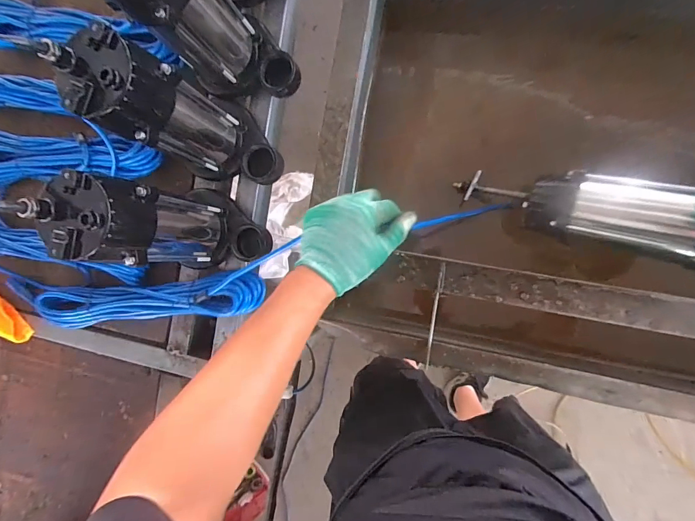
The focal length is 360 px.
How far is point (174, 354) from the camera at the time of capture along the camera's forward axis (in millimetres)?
585

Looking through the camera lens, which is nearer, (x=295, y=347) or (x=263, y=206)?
(x=295, y=347)

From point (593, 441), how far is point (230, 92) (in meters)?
1.440

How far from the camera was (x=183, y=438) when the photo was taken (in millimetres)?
294

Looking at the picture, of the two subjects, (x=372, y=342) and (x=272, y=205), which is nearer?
(x=372, y=342)

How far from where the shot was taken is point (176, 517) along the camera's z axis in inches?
10.60

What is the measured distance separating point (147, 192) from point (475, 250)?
68.5 centimetres

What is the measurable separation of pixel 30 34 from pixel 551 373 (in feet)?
3.044

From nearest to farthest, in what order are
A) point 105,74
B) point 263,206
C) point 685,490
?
point 105,74 < point 263,206 < point 685,490

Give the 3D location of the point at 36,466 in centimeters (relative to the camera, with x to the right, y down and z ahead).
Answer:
(-55.3, 36.7, 64.1)

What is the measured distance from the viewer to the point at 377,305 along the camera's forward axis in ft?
2.268

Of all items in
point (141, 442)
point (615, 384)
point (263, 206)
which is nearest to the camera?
point (141, 442)

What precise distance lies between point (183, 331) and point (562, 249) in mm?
701

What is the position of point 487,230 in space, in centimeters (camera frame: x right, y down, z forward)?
(32.0, -6.8, 82.4)

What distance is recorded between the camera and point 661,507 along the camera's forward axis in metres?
1.121

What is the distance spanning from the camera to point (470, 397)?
1134 mm

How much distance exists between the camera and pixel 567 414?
47.69 inches

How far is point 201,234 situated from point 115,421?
1.198ft

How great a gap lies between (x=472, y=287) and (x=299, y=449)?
115.1cm

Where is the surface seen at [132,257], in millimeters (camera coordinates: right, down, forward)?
(-227, -3, 382)

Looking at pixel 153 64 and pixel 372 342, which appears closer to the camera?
pixel 153 64

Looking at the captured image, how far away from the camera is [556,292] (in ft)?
1.594

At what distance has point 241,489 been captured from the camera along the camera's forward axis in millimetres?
1337
